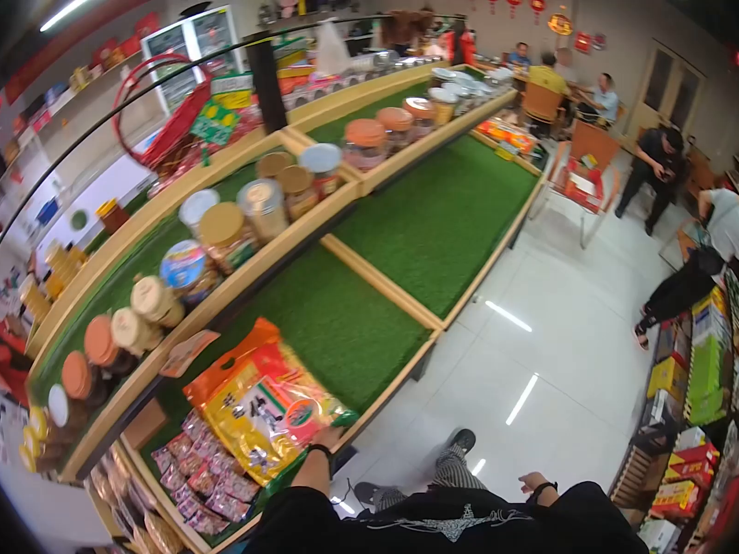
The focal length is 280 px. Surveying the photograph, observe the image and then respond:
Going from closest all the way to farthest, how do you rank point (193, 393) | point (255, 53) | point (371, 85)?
point (255, 53), point (193, 393), point (371, 85)

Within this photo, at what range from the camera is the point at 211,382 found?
29.80 inches

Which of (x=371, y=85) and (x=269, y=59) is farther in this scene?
(x=371, y=85)

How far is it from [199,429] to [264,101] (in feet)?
3.303

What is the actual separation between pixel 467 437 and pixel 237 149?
58.76 inches

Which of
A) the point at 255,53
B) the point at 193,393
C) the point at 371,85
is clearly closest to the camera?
the point at 255,53

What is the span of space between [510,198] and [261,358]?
1.331 metres

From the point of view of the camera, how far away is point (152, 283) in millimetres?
380

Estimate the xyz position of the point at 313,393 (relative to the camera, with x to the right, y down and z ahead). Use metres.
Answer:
(-0.163, 0.335, 0.757)

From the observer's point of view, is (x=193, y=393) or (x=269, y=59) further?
(x=193, y=393)

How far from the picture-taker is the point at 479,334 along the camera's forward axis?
5.220ft

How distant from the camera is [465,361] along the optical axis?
1524 mm

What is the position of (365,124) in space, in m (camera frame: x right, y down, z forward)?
(-0.012, -0.365, 0.607)

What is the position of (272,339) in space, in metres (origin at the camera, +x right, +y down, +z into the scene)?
(-0.308, 0.199, 0.851)

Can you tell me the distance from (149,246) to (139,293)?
0.268 meters

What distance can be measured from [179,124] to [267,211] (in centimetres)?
54.2

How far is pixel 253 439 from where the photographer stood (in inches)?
26.64

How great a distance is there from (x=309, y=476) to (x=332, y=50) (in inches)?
41.43

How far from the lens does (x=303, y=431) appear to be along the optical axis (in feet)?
2.323

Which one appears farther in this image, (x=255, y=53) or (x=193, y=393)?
(x=193, y=393)

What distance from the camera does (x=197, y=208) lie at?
0.498 meters

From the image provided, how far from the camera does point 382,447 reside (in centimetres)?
125.3

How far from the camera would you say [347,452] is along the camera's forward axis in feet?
2.968
